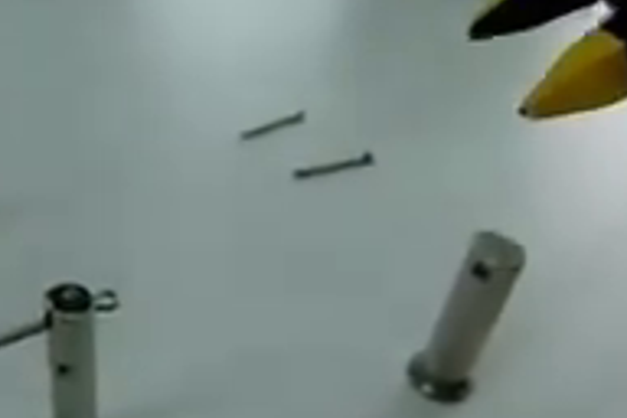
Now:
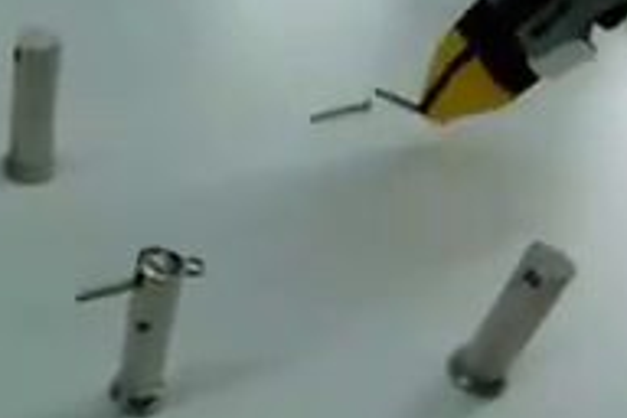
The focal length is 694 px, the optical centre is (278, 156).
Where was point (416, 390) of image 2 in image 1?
[373, 402]
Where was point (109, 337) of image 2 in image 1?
[38, 384]
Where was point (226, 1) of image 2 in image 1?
[149, 31]
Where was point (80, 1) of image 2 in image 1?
[0, 48]
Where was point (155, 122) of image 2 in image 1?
[79, 160]
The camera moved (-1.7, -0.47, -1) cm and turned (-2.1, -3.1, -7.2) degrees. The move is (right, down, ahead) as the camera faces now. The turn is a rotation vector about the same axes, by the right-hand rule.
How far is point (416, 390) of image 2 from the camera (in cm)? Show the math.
Match in image 1: (373, 402)
Lens distortion: too large to triangulate
Estimated depth ≈ 25.0 cm
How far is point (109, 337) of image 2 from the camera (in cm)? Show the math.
Match in image 1: (38, 384)
Lens distortion: too large to triangulate
Estimated depth ≈ 23.4 cm
